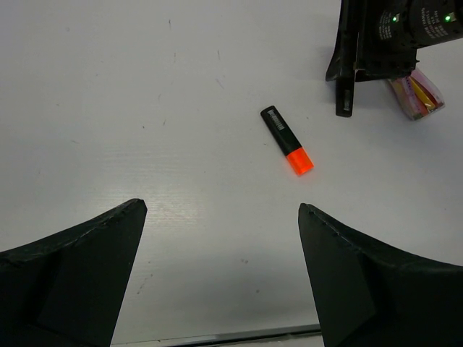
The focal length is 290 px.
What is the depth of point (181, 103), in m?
0.391
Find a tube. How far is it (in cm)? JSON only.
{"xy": [417, 96], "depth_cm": 40.6}
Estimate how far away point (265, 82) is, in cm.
41.6
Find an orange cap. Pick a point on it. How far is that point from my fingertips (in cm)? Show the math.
Where the fingertips would meet: pixel (219, 208), depth ~ 14.9 cm
Orange cap: pixel (299, 161), depth ~ 38.3 cm
Ahead = object depth - fingertip depth = 38.3 - 14.9 = 23.4 cm
Right of the fingertips ~ 9.8 cm
Down from the fingertips ~ -3.6 cm
Total distance = sqrt(ahead**2 + right**2 + down**2) = sqrt(23.4**2 + 9.8**2 + (-3.6)**2) = 25.6 cm
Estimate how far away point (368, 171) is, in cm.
41.0
